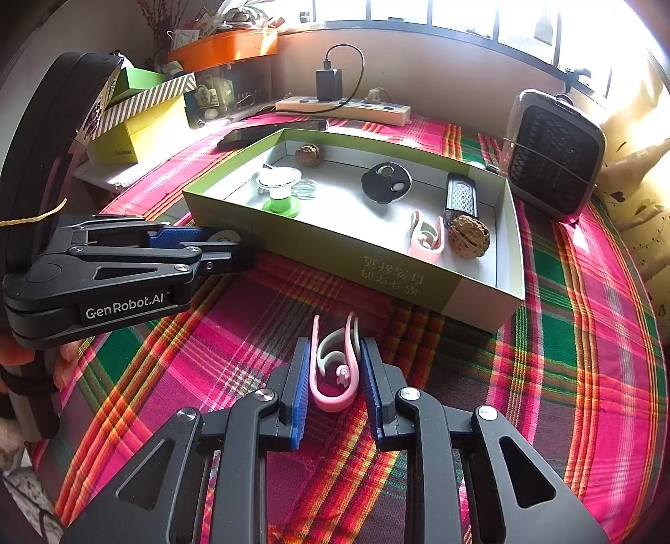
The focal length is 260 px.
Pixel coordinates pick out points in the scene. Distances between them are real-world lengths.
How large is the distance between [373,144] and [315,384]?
0.22m

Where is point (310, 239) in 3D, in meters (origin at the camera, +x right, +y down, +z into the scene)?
(-0.013, -0.024, 0.145)

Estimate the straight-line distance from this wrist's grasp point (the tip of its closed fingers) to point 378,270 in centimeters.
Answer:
4.9

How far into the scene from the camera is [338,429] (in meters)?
0.10

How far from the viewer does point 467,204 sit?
174mm

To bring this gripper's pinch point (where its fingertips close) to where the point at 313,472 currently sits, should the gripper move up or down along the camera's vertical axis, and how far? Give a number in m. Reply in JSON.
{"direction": "down", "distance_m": 0.049}

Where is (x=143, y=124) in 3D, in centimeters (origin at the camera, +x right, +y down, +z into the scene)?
(-35.1, -28.8, 31.2)

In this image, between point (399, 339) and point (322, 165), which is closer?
point (399, 339)

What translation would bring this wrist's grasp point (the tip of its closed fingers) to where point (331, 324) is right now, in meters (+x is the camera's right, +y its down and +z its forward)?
(-0.002, -0.012, 0.011)

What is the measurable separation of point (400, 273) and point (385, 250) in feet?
0.05

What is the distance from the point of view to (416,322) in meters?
0.14

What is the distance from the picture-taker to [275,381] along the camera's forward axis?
0.285 feet

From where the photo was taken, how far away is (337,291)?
0.507ft

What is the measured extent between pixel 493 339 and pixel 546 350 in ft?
0.15

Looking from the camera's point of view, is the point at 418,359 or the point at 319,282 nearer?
the point at 418,359

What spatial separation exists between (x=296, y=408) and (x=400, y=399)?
3.3 cm

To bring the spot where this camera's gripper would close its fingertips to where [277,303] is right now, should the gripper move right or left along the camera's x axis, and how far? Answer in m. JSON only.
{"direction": "left", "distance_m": 0.034}

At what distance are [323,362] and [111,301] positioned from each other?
91 millimetres

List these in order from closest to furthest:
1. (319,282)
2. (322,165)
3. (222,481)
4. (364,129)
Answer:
1. (222,481)
2. (319,282)
3. (322,165)
4. (364,129)

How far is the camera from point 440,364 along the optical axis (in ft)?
0.40

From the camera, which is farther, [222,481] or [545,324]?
[545,324]

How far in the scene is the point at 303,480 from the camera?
8.9cm

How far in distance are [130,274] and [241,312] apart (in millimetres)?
77

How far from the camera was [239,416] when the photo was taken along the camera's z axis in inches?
2.59

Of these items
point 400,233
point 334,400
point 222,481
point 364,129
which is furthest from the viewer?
point 364,129

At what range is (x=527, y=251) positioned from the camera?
178 millimetres

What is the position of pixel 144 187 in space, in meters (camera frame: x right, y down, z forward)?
(-0.260, -0.129, 0.269)
